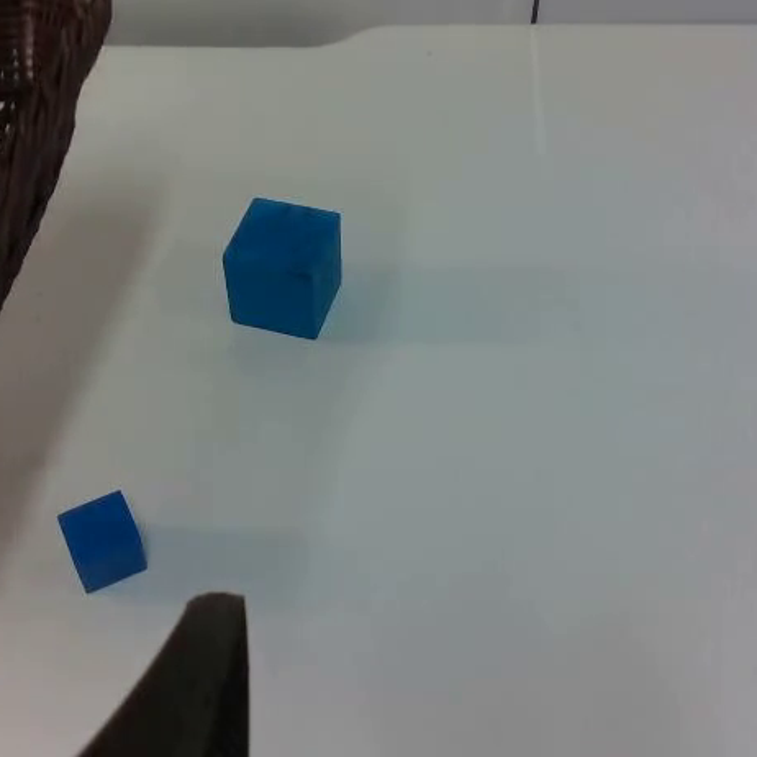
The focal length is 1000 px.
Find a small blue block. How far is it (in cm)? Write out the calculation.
Position in the image: (282, 258)
Endpoints: (270, 329), (294, 205)
Size in pixels = sqrt((294 - 270)**2 + (329 - 205)**2) = 126 px
Physical size ~ 6.6 cm
Depth = focal length * physical size / size in pixels = 1000 * 6.6 / 126 = 52.4 cm
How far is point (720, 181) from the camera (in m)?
0.597
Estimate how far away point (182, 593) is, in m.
0.435
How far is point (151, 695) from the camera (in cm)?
9.1
